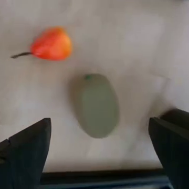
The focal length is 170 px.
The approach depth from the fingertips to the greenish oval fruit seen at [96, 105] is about 5.8 cm.
